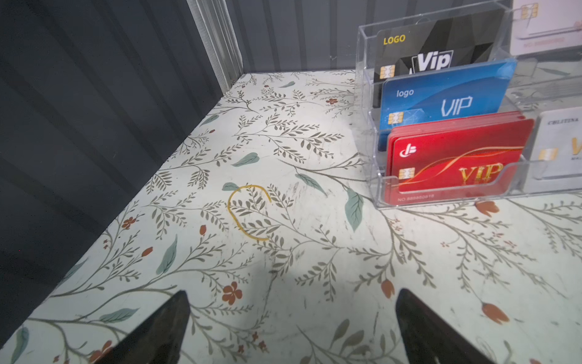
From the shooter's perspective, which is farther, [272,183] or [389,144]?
[272,183]

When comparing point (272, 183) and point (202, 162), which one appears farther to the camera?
point (202, 162)

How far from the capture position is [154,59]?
297 millimetres

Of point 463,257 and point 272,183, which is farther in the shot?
point 272,183

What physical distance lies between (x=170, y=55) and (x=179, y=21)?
0.057 meters

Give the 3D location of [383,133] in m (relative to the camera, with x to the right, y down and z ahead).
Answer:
(0.077, -0.038, 0.174)

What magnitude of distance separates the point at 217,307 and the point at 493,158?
22.0 centimetres

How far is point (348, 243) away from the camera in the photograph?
0.161 metres

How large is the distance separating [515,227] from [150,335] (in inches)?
8.81

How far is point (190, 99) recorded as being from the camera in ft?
1.195

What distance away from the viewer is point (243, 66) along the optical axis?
445 millimetres

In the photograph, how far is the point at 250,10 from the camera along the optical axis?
36.8 cm

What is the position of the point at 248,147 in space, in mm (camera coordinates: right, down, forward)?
(-52, -39, 256)

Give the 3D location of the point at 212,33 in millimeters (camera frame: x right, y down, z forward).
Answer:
(-144, -254, 384)

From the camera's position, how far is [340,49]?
37.0cm

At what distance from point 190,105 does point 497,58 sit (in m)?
0.394

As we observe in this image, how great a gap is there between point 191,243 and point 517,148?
25.9 cm

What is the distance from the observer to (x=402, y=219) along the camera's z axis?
6.57 inches

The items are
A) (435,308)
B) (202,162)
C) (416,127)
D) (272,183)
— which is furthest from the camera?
(202,162)

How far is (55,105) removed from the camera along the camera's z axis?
20.7 centimetres

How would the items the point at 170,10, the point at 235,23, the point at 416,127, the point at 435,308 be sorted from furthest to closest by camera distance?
1. the point at 235,23
2. the point at 170,10
3. the point at 416,127
4. the point at 435,308

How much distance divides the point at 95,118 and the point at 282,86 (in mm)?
248

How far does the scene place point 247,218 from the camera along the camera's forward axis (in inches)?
7.49
